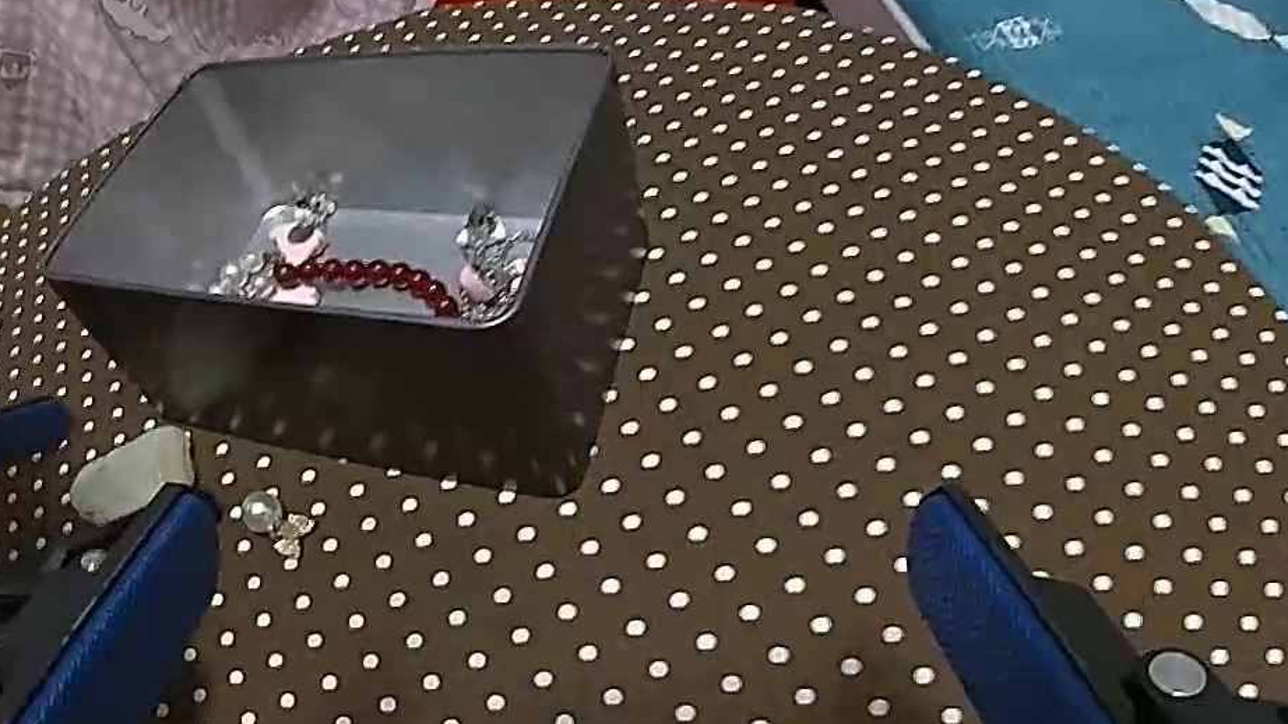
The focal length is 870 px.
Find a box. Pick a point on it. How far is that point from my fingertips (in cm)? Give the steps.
Where the fingertips would meet: pixel (568, 490), depth ≈ 12.9 cm
Box: pixel (418, 140), depth ≈ 26.3 cm
Ahead = object depth - fingertip depth = 26.3 - 12.9 = 13.4 cm
Right of the fingertips ≈ -4.5 cm
Down from the fingertips ≈ -7.1 cm
Total distance = √(ahead² + right² + down²) = √(13.4² + (-4.5)² + (-7.1)²) = 15.8 cm
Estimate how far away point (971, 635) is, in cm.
9.0
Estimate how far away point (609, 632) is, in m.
0.182
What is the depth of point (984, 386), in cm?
20.4
